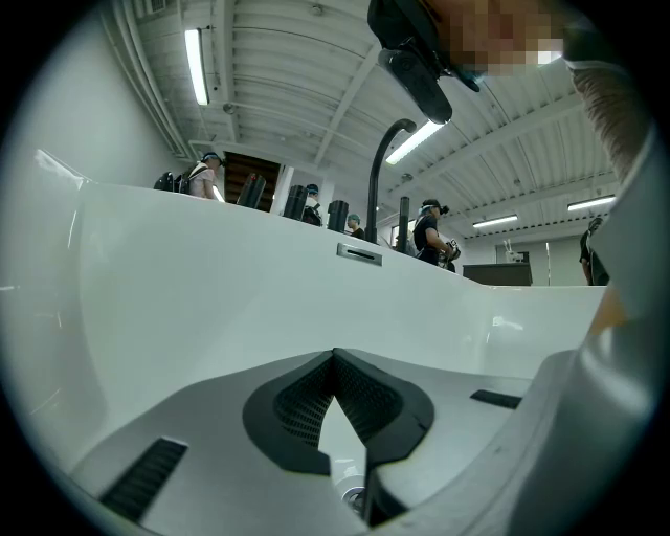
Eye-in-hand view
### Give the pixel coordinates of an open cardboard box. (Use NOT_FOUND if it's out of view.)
NOT_FOUND

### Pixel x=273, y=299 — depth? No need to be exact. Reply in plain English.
Around 25 cm.

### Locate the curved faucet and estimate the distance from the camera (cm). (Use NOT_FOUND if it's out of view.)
x=373, y=194, 40 cm

